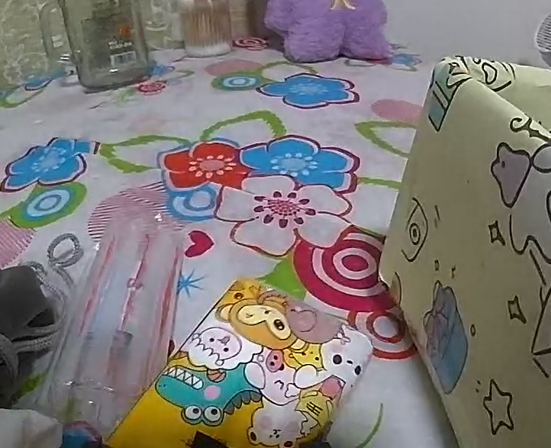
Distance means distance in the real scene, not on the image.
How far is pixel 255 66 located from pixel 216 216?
10.95 inches

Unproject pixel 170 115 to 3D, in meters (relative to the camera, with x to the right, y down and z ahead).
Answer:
(-0.079, -0.088, 0.359)

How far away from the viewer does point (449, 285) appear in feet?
0.411

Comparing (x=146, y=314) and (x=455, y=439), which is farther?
(x=146, y=314)

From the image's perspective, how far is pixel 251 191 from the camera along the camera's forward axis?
0.256 meters

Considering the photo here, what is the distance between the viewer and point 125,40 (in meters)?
0.411

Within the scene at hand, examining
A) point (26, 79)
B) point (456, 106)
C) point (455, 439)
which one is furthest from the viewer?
point (26, 79)

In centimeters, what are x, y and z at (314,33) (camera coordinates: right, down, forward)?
(4.5, -19.7, 45.7)

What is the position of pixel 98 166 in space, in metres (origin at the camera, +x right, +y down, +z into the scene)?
(-0.114, -0.041, 0.295)

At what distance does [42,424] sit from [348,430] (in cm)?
9.6

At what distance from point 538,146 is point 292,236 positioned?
147 millimetres

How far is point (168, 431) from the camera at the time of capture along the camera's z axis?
0.106 m

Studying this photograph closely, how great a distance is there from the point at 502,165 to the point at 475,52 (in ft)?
2.317

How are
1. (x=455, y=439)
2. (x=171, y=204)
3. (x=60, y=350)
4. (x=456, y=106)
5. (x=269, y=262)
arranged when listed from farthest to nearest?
(x=171, y=204), (x=269, y=262), (x=60, y=350), (x=455, y=439), (x=456, y=106)

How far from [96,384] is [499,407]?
12.7 centimetres

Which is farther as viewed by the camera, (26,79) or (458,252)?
(26,79)

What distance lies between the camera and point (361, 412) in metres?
0.144

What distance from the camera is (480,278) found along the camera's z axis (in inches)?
4.29

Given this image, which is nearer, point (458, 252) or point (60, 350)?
point (458, 252)

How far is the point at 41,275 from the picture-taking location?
203 millimetres

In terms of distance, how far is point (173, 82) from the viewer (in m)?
0.431

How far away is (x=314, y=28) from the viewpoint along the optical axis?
45.5 centimetres

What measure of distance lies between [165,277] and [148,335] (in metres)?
0.037
